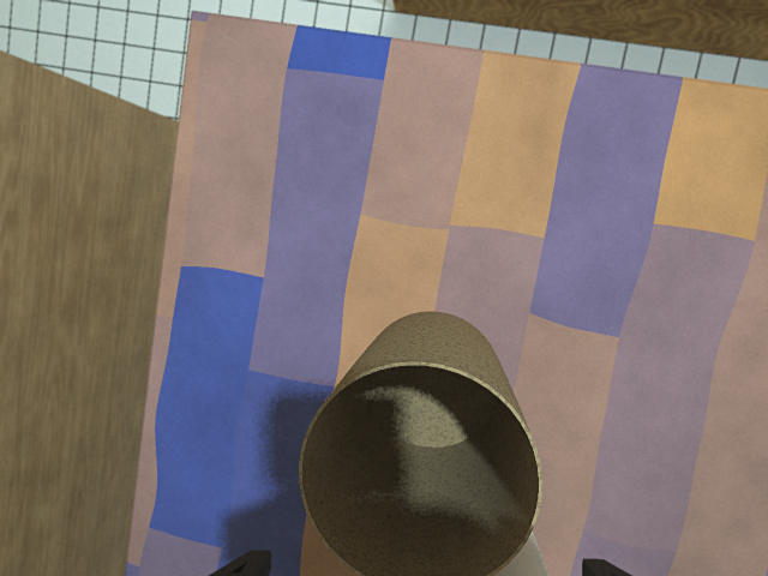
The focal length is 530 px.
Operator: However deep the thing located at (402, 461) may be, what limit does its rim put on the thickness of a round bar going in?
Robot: about 74 millimeters
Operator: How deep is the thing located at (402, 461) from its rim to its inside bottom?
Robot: about 110 millimeters
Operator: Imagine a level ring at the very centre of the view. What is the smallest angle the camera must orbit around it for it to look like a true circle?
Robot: about 10 deg
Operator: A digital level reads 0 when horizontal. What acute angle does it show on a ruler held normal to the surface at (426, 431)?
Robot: about 90 deg
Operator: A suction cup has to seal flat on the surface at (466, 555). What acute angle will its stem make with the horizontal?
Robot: about 0 deg
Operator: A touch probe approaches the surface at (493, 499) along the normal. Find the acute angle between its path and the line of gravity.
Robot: about 89 deg
